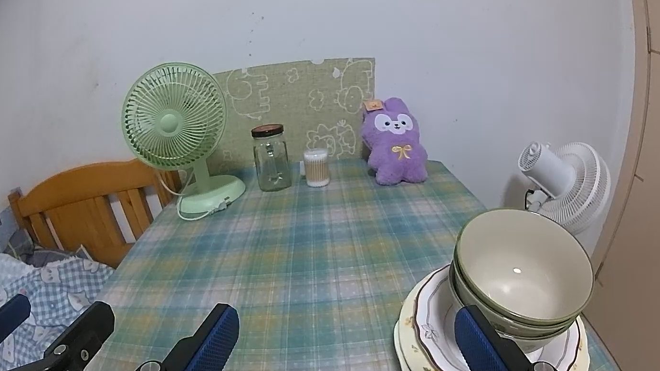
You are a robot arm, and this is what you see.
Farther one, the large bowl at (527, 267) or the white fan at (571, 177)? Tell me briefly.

The more distant is the white fan.

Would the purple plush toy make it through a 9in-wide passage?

yes

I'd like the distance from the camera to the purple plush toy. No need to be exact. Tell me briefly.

About 24in.

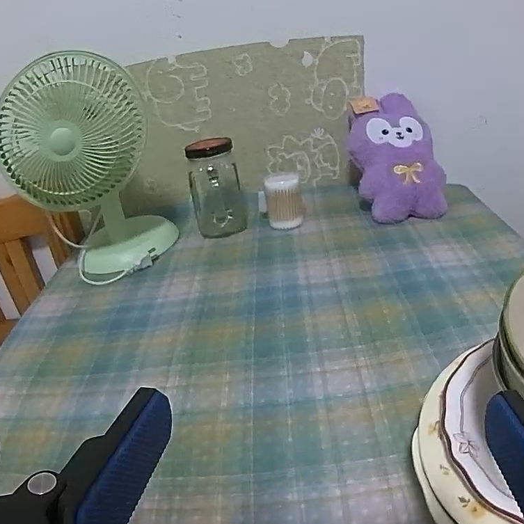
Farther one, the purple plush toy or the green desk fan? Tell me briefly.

The more distant is the purple plush toy.

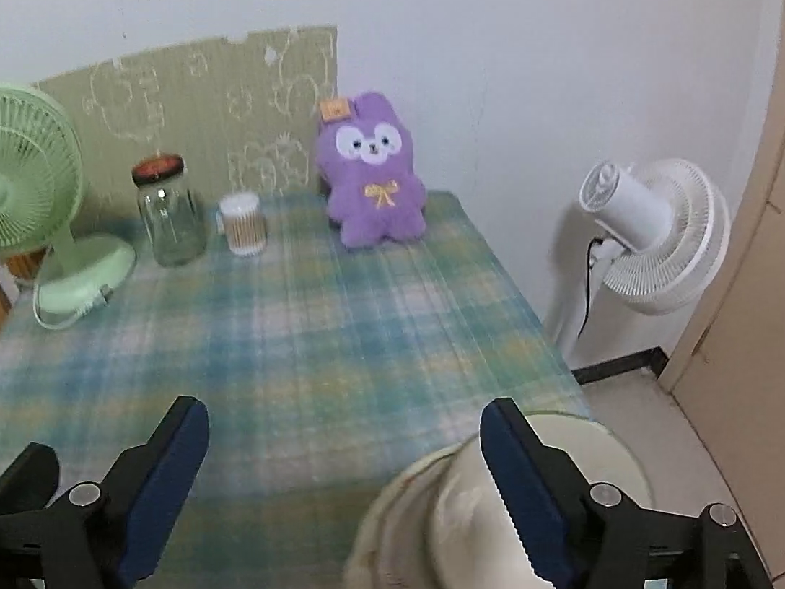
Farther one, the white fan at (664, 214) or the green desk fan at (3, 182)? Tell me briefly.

The more distant is the white fan.

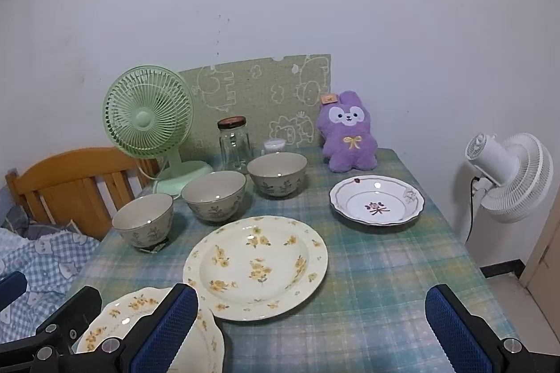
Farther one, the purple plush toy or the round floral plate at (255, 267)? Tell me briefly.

The more distant is the purple plush toy.

